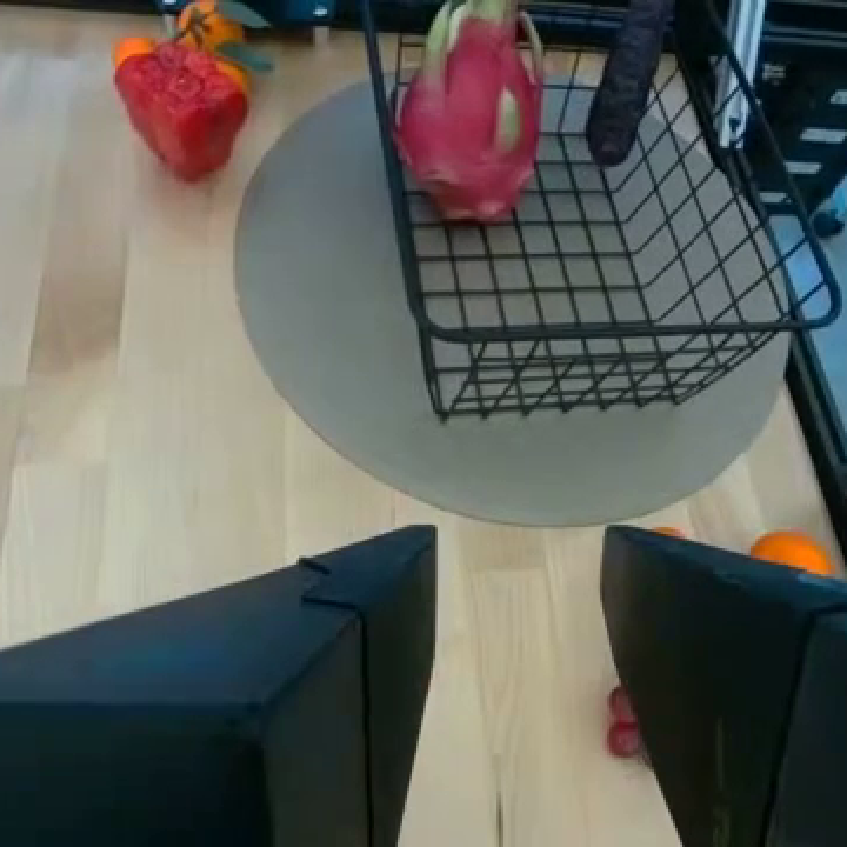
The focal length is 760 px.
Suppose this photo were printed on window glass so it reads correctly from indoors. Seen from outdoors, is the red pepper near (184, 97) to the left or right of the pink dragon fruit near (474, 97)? Right.
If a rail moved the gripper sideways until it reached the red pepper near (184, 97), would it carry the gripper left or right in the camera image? Left.
